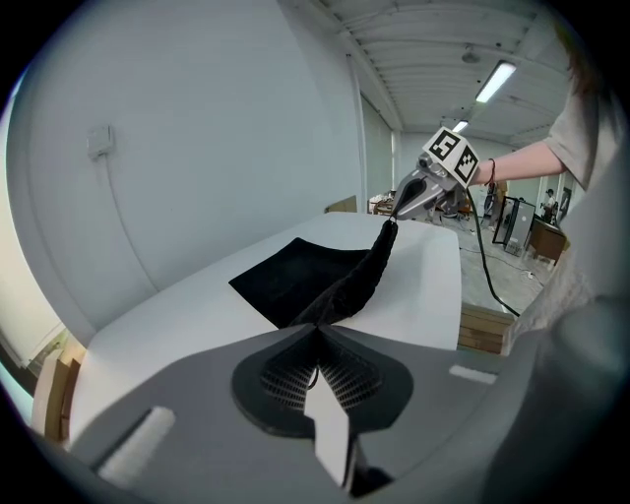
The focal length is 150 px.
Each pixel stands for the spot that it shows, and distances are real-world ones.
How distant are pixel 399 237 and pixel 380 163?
322.7cm

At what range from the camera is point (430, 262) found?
301 mm

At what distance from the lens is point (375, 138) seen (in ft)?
7.807

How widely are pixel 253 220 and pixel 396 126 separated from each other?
517.7 cm

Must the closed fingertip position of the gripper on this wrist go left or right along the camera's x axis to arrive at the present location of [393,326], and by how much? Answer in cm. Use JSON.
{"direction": "right", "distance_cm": 11.0}

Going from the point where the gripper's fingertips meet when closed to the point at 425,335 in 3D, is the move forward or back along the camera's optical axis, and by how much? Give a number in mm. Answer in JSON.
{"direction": "forward", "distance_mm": 55}

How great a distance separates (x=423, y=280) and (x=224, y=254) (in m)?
0.670

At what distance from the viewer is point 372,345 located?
7.0 centimetres

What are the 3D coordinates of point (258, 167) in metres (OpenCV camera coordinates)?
(-0.254, -0.376, 0.600)

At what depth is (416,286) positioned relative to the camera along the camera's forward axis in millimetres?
246

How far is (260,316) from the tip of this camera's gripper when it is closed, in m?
0.176

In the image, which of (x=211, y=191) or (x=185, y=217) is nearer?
(x=185, y=217)

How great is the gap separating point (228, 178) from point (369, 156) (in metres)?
2.533

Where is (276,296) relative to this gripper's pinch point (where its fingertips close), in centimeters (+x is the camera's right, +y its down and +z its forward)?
(-8.2, 3.7, 16.4)

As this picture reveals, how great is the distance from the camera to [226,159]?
48.0 centimetres

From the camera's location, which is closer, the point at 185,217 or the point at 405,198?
the point at 405,198

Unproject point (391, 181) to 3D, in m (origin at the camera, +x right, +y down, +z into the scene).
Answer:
(2.312, -2.059, 3.905)

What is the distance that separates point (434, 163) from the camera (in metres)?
0.204

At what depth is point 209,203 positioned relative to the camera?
0.472 metres

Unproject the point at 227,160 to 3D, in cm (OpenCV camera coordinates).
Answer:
(-34.2, -35.5, 48.5)

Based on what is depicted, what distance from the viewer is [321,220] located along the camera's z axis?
682 millimetres

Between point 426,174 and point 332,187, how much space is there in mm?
976

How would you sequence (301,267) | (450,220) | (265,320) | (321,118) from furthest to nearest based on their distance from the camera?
(450,220)
(321,118)
(301,267)
(265,320)

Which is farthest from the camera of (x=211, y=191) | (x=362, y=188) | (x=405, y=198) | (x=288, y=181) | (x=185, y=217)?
(x=362, y=188)

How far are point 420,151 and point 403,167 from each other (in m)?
0.817

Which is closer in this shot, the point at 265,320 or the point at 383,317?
the point at 383,317

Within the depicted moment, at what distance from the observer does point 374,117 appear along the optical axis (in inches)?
87.81
